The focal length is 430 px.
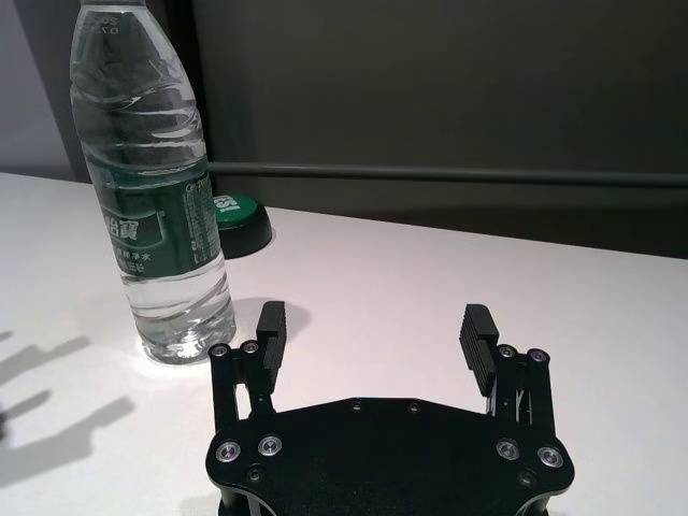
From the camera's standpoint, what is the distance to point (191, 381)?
260 millimetres

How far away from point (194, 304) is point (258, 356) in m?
0.126

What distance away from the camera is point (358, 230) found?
0.438m

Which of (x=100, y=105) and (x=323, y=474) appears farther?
(x=100, y=105)

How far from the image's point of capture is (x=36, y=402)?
0.244 m

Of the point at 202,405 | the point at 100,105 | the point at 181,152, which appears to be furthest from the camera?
the point at 202,405

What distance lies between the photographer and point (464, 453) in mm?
99

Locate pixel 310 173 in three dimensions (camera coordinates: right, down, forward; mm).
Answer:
(-61, -148, 706)

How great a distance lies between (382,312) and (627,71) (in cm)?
70.3

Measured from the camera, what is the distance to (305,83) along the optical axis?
2.666ft

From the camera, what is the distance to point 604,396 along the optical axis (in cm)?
24.9

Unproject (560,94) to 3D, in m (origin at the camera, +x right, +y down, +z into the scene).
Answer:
(0.383, -0.301, 0.751)

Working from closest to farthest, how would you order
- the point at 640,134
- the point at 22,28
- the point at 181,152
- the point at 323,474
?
1. the point at 323,474
2. the point at 181,152
3. the point at 22,28
4. the point at 640,134

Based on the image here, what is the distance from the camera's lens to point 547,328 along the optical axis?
0.304m

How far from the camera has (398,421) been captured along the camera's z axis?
4.18 inches

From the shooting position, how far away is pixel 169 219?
220 millimetres

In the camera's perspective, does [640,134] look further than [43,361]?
Yes

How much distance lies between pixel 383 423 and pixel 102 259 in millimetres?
368

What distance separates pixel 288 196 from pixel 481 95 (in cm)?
43.5

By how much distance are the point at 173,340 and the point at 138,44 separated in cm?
16.5

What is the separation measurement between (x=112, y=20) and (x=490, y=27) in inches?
27.88

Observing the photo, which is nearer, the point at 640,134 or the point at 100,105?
the point at 100,105

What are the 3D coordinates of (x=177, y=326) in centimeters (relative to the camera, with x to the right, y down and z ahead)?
(-10.2, 3.9, 25.6)
